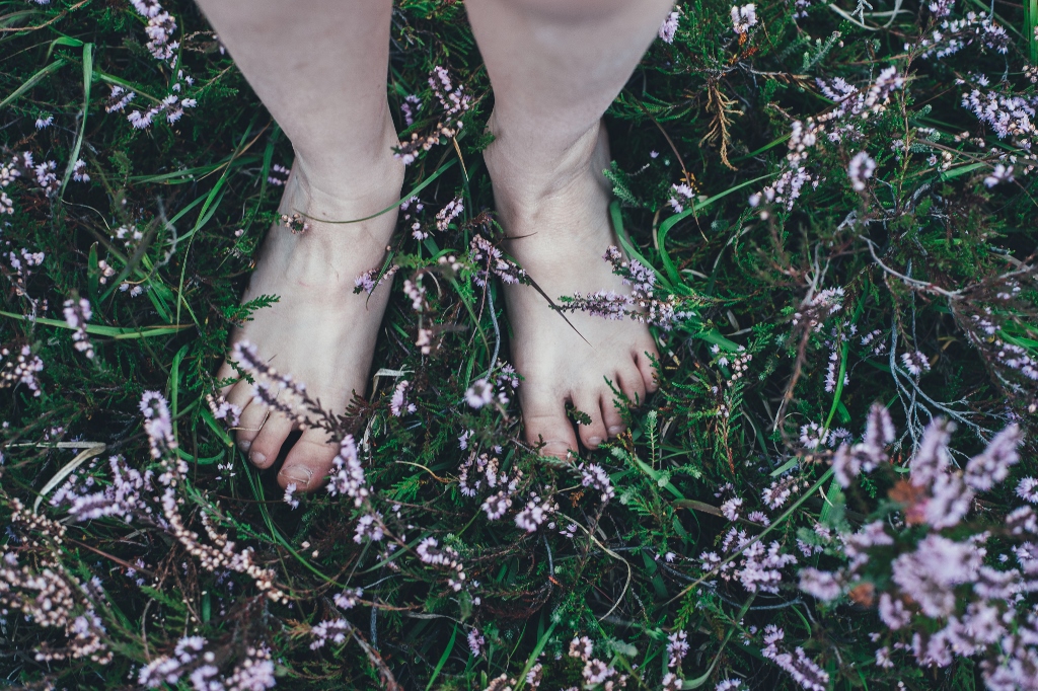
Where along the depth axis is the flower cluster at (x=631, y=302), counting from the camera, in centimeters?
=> about 50.5 cm
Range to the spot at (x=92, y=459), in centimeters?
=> about 50.2 cm
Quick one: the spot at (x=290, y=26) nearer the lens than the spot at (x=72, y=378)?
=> yes
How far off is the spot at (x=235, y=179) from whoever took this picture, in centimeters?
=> about 56.7 cm
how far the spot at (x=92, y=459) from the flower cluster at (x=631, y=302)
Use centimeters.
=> about 33.8 cm
